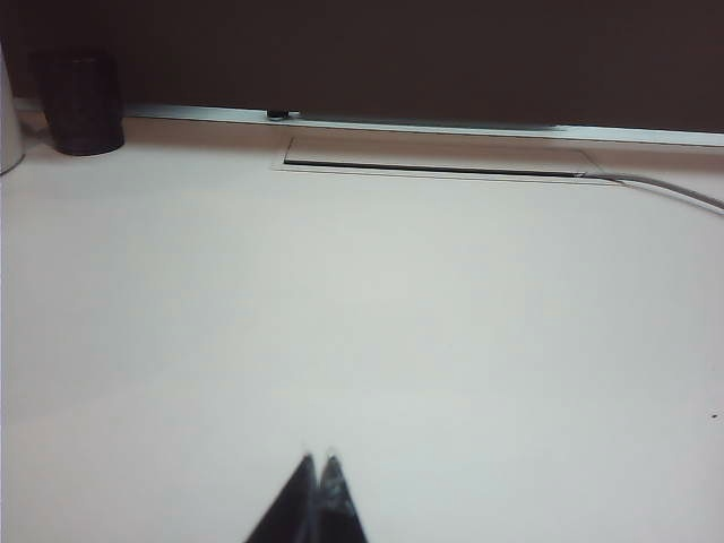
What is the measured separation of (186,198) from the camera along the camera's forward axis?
499 mm

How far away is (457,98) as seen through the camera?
671 mm

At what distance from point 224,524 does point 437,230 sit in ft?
1.026

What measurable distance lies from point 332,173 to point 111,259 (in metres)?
0.252

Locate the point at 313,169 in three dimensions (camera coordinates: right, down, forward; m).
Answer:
(-0.065, -0.117, 0.577)

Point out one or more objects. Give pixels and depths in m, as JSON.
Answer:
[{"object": "dark cup", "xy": [80, 104], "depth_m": 0.545}]

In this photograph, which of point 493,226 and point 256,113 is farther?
point 256,113

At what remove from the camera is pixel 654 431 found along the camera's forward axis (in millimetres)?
289

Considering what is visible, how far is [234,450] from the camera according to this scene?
0.263m

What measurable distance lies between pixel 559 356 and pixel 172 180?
409mm

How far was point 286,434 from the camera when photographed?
273 mm

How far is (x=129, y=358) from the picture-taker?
12.35 inches

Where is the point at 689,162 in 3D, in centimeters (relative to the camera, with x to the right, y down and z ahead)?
(40.6, -14.1, 66.0)

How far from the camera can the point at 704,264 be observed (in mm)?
447

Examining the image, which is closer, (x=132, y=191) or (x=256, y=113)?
(x=132, y=191)

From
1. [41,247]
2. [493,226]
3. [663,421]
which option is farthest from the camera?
[493,226]

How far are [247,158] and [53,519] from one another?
437mm

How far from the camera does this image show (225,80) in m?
0.663
